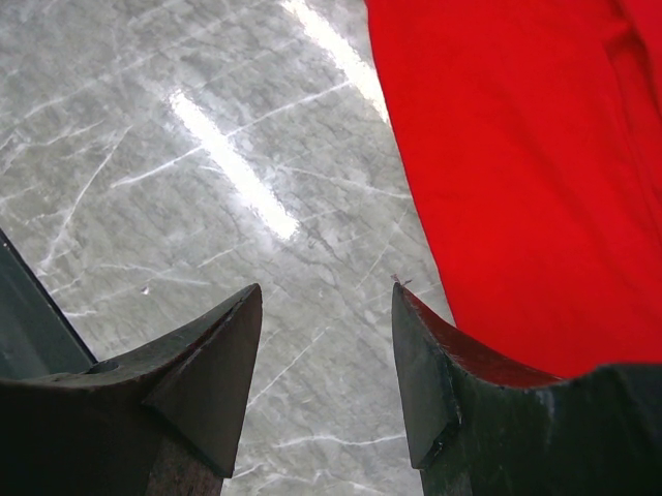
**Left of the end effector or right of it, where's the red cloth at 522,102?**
Right.

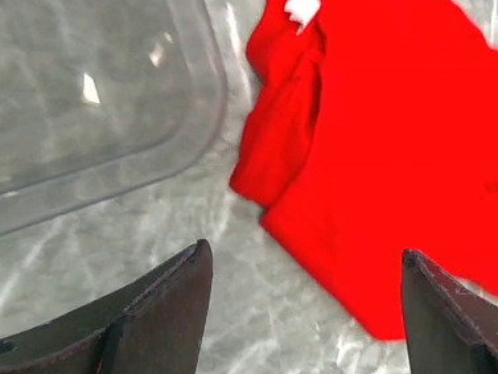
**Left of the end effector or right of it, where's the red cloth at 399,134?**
Right.

